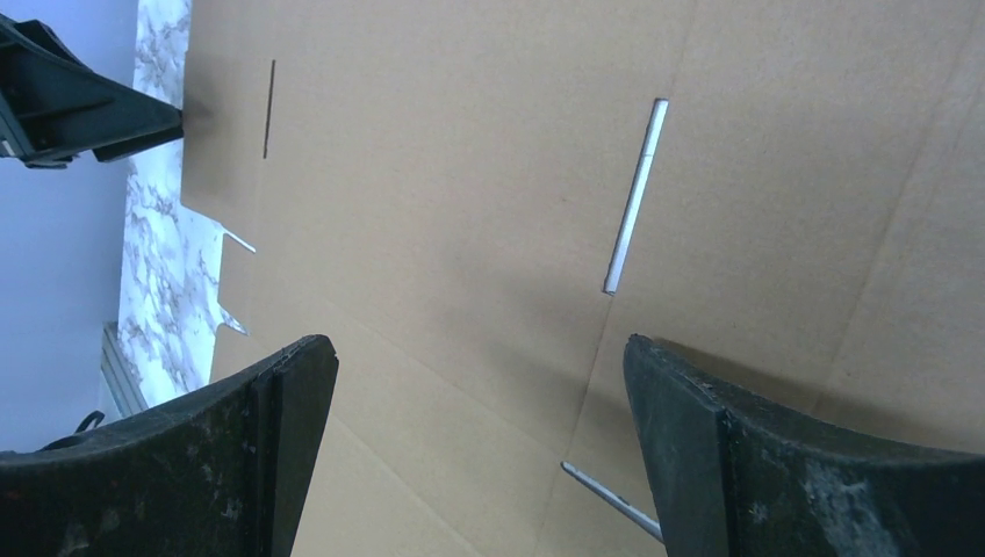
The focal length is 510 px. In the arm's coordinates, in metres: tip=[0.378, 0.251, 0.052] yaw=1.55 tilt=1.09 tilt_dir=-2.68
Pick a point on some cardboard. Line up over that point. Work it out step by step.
Cardboard: at (425, 208)
Spot straight below the gripper: (550, 337)
Error right in the picture ≈ -0.063 m
Error up in the picture ≈ 0.053 m
Picture right, in the arm's axes = (cos(yaw), sin(yaw)) = (cos(1.55), sin(1.55)) = (0.021, 1.000)
Picture up, in the arm's axes = (-sin(yaw), cos(yaw)) = (-1.000, 0.021)
Move = error right × picture right + error up × picture up = -0.063 × (0.021, 1.000) + 0.053 × (-1.000, 0.021) = (-0.054, -0.062) m
Target = tip + move = (0.378, 0.251) + (-0.054, -0.062) = (0.324, 0.189) m
Length of the move = √((-0.054)² + (-0.062)²) = 0.082 m
Lined up before moving (within 0.02 m)? 0.082 ≥ 0.02, so no
